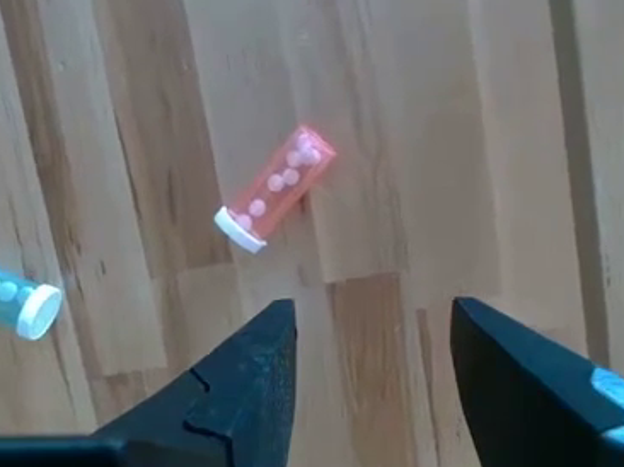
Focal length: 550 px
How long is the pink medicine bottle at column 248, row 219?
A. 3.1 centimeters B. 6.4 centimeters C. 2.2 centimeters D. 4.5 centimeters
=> B
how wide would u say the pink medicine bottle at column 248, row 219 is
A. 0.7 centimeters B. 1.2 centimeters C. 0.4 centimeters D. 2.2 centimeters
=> D
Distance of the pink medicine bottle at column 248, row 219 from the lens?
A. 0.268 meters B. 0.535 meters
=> A
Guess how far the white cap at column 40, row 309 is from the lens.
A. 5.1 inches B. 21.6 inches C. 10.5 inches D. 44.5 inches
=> C
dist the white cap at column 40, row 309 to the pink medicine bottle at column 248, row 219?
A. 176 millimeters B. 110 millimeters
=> B
